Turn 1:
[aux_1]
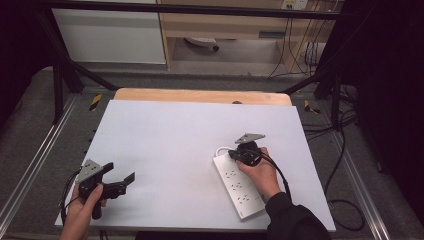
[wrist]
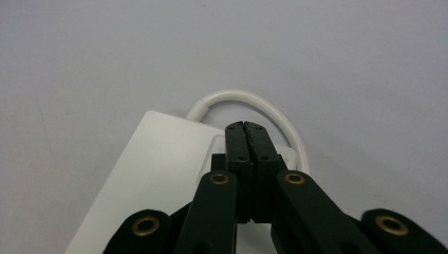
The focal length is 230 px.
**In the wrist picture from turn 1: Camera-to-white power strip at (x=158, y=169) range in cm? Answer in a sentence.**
The camera sees the white power strip at (x=158, y=169) at a depth of 11.0 centimeters.

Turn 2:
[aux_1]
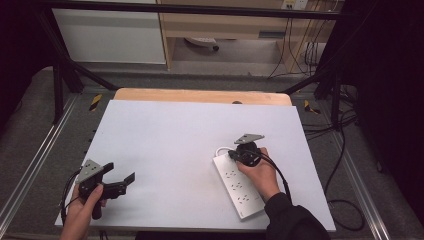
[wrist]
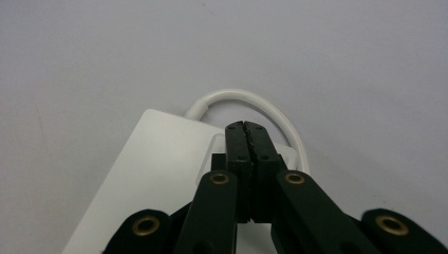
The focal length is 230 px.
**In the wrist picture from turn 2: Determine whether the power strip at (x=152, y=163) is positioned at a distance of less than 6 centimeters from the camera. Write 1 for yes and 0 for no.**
0

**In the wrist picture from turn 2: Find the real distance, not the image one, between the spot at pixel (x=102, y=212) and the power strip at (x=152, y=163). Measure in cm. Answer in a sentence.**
The direct distance between the spot at pixel (x=102, y=212) and the power strip at (x=152, y=163) works out to 3.0 centimeters.

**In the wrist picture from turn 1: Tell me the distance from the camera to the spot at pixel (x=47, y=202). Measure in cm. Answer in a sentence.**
From where the picture was taken, the spot at pixel (x=47, y=202) is about 12.8 centimeters away.

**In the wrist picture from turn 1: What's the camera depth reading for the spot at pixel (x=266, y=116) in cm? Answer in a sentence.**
The spot at pixel (x=266, y=116) appears at a camera distance of 15.0 centimeters.

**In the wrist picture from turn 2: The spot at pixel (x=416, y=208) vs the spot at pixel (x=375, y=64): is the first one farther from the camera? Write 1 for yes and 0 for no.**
0

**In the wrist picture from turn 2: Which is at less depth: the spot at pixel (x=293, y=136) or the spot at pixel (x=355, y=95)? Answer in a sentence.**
Out of the spot at pixel (x=293, y=136) and the spot at pixel (x=355, y=95), closest to the camera is the spot at pixel (x=293, y=136).

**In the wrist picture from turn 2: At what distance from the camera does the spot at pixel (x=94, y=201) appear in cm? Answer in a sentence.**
The photo places the spot at pixel (x=94, y=201) at a depth of 10.3 centimeters.

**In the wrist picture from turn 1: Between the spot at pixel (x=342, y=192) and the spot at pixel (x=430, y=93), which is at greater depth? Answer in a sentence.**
Seen from the camera, of the spot at pixel (x=342, y=192) and the spot at pixel (x=430, y=93) the further one is the spot at pixel (x=430, y=93).

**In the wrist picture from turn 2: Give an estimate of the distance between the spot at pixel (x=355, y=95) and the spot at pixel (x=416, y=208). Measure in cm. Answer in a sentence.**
From the spot at pixel (x=355, y=95) to the spot at pixel (x=416, y=208) it is 7.4 centimeters.

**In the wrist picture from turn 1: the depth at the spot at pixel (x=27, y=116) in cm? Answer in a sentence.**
The distance from the camera to the spot at pixel (x=27, y=116) is 15.8 centimeters.

